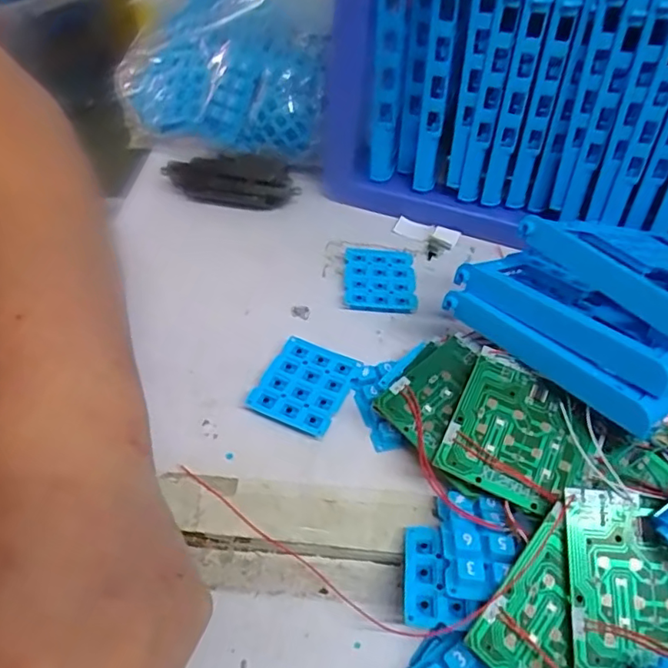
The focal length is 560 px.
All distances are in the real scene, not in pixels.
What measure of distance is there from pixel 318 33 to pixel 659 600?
1.454 feet

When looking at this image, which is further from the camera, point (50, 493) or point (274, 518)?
point (274, 518)

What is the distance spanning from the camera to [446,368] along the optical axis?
1.054 feet

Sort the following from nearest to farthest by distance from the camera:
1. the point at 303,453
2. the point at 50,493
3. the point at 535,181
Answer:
the point at 50,493 < the point at 303,453 < the point at 535,181

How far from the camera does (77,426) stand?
19.3cm

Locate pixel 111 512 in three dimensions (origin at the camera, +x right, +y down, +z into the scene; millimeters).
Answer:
(-72, 58, 185)

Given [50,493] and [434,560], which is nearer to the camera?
[50,493]

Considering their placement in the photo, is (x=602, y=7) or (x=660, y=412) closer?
(x=660, y=412)

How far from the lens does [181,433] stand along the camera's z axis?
0.31 meters

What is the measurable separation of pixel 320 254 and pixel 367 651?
268 millimetres

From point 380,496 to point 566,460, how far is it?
96mm

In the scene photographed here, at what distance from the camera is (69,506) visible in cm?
17.7

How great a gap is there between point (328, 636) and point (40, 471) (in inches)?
6.23

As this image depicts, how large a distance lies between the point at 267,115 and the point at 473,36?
0.567 feet

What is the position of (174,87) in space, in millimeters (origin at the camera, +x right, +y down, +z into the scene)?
(-134, -208, 475)

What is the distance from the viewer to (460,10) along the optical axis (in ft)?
1.18

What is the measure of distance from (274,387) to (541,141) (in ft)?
0.88

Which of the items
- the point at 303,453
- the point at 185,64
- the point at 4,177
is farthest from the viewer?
the point at 185,64

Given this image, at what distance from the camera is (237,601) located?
0.890 ft

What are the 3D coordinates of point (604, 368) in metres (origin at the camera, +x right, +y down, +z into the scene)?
(0.134, 0.017, 0.275)

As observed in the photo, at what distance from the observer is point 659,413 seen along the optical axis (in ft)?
0.85

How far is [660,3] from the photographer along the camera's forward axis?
1.096 ft

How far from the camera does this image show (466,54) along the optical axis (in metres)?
0.38
